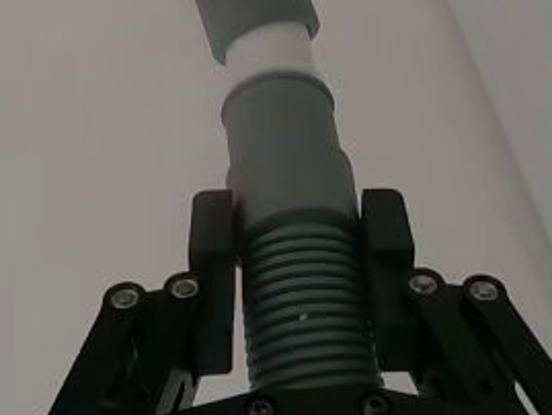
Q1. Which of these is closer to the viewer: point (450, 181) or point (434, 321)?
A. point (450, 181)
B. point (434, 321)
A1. B.

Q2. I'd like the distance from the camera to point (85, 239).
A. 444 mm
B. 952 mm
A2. A.

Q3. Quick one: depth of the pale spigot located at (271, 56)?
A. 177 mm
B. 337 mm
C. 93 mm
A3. A.

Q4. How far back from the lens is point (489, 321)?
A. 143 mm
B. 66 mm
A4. A.

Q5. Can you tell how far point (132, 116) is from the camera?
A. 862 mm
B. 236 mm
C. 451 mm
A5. C.

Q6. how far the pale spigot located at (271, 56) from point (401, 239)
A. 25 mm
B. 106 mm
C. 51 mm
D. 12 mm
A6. C.

